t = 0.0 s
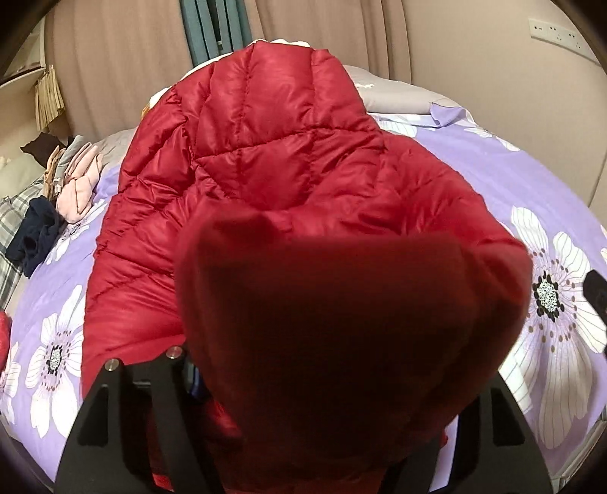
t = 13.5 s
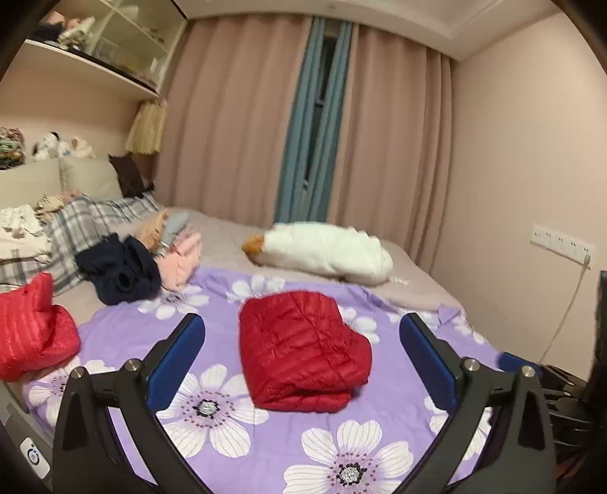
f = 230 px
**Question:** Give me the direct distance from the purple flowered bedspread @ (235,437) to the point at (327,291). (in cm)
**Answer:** About 58.3 cm.

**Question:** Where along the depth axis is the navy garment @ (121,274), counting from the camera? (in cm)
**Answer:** It's 55.6 cm away.

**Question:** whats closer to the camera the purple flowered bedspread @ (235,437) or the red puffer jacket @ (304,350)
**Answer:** That's the purple flowered bedspread.

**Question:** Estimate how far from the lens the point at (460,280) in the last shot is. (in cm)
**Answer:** About 128.1 cm from the camera.

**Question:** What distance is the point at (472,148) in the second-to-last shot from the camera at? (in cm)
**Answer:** It's roughly 30.8 cm from the lens.

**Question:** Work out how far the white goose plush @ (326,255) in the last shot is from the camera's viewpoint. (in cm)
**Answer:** That's 86.3 cm.

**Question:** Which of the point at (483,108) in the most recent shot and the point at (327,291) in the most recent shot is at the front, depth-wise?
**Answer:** It's the point at (327,291) in the most recent shot.

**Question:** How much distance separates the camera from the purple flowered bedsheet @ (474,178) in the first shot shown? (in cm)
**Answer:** It's about 24.5 cm away.

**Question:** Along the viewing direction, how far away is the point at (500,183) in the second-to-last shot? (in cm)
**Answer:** Roughly 23.2 cm.

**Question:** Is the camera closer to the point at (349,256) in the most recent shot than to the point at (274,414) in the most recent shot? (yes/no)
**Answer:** no

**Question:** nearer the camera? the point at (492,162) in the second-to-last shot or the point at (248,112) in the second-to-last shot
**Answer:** the point at (248,112) in the second-to-last shot

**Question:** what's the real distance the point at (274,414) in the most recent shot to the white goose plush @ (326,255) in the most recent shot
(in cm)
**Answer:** Approximately 59.9 cm.

